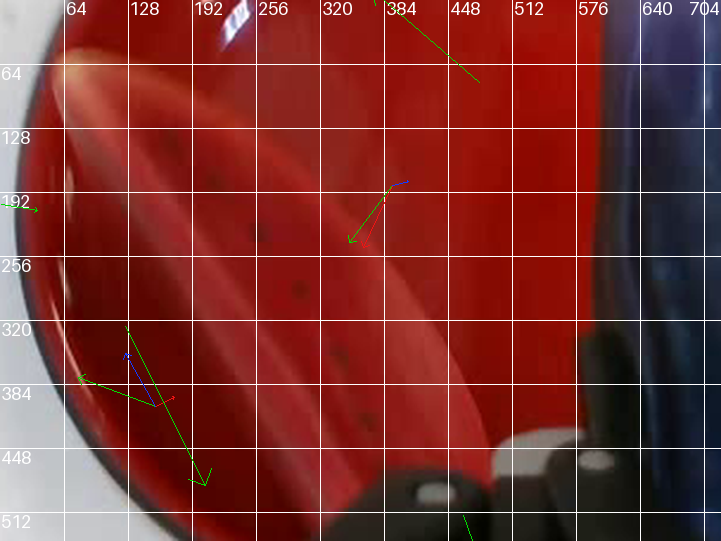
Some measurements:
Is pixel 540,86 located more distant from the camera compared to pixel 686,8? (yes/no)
Yes.
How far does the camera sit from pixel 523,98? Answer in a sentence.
From the lens, pixel 523,98 is about 39.3 cm away.
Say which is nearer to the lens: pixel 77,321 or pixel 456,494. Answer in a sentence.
Between pixel 77,321 and pixel 456,494, the one closer to the camera is pixel 456,494.
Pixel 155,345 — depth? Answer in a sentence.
The z-distance from the camera to pixel 155,345 is 38.8 cm.
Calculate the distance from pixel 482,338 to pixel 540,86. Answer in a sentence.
Taking depth into account, pixel 482,338 and pixel 540,86 are 7.2 cm apart.
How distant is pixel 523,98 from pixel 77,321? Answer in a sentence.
The actual distance between pixel 77,321 and pixel 523,98 is close to 13.3 cm.
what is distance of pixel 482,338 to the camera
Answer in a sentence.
The estimated depth of pixel 482,338 from the camera is 37.9 cm.
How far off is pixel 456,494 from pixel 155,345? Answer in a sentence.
The real-world distance between pixel 155,345 and pixel 456,494 is approximately 26.1 cm.
